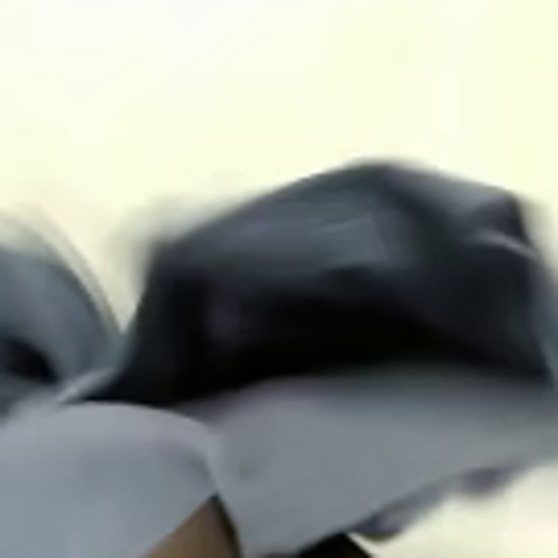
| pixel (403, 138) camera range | 18.0 inches |
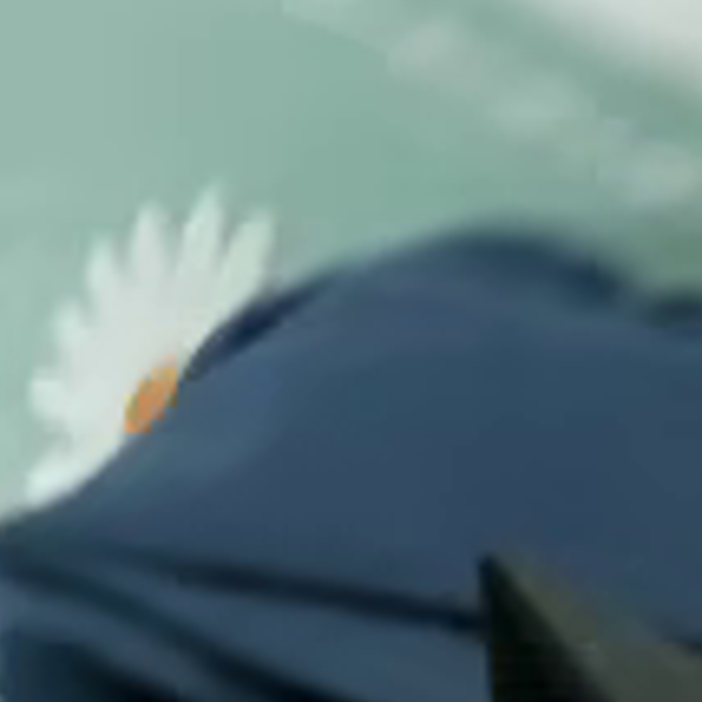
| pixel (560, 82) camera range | 13.6 inches |
